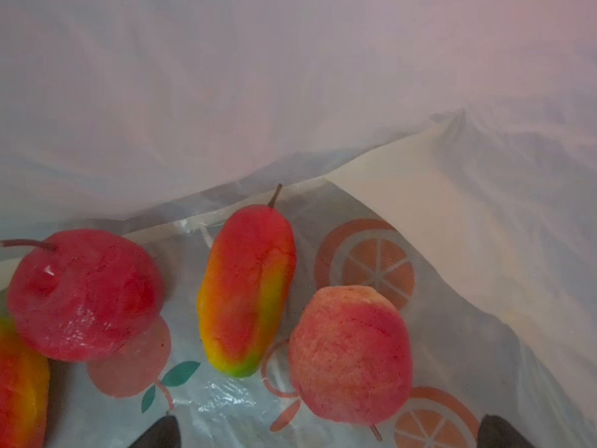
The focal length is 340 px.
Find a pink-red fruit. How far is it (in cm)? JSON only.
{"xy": [351, 355], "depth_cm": 14.8}
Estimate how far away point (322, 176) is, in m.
0.24
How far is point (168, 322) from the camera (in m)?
0.20
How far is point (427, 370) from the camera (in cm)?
19.3
